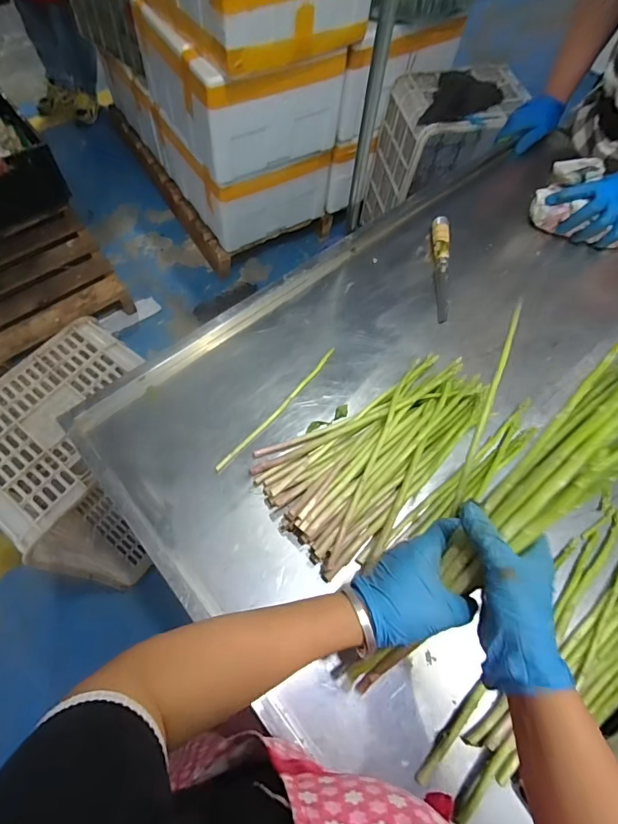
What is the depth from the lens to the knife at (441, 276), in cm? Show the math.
Edges: (440, 216), (440, 324)
True size across the line of sight ≈ 17.9 cm
Apparent size = 324 − 216 = 108 px
Focal length ≈ 430 px
Distance from the camera = focal length × true size / apparent size = 430 × 17.9 / 108 = 71.3 cm
